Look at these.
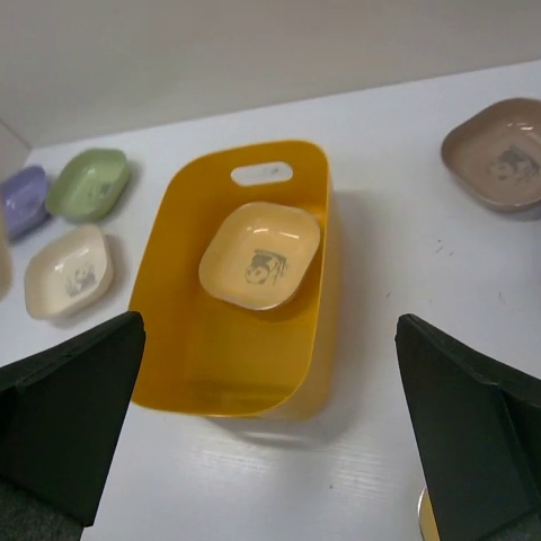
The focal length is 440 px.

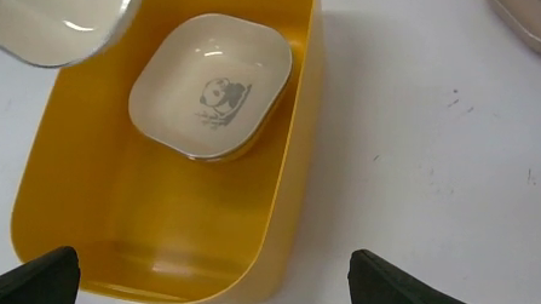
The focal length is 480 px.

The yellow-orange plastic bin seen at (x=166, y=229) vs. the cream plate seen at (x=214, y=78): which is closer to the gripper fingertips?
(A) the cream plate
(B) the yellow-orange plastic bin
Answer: (B)
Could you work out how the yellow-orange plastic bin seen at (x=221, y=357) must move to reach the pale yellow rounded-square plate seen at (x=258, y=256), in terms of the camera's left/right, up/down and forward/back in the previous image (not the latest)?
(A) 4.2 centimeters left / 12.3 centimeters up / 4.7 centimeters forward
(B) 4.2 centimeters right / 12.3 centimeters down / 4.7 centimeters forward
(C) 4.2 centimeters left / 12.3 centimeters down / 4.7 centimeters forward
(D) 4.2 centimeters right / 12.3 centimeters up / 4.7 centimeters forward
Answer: (D)
